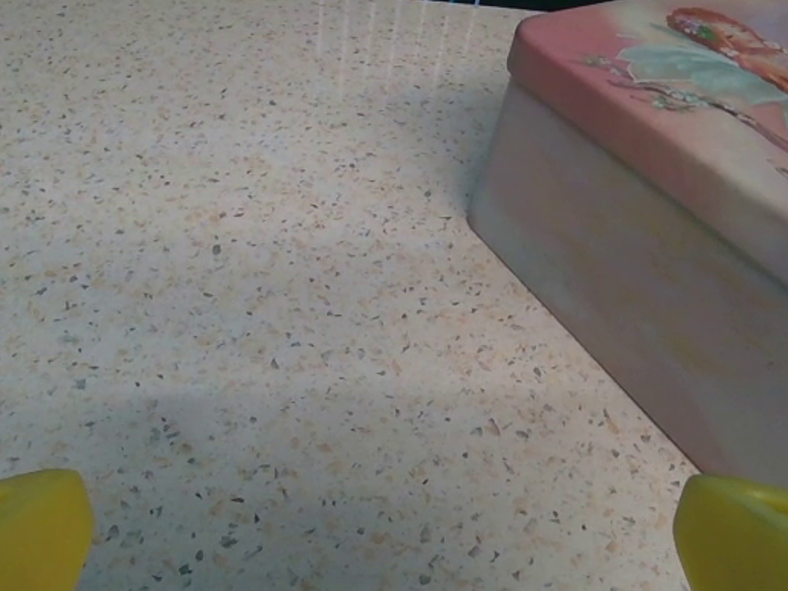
### If the end effector should aim straight at the box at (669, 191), what in-plane move is needed?
Right by 7.8 centimeters; up by 2.3 centimeters

### What advance is still needed to bring the fingertips level with the box?
8.9 centimeters

